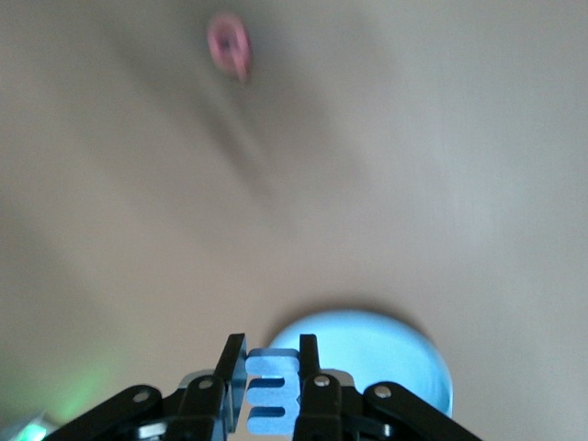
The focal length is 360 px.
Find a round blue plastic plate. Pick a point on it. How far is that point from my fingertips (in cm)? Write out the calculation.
Where the fingertips would meet: at (272, 351), depth ≈ 16.4 cm
Round blue plastic plate: at (372, 346), depth ≈ 36.3 cm
Forward = object depth − fingertip depth = 36.3 − 16.4 = 19.9 cm
Right of the fingertips ≈ 8.9 cm
Down from the fingertips ≈ 6.8 cm
Total distance = √(forward² + right² + down²) = √(19.9² + 8.9² + 6.8²) = 22.8 cm
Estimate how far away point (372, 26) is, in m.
0.263
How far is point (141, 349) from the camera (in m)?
0.436
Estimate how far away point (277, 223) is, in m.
0.338
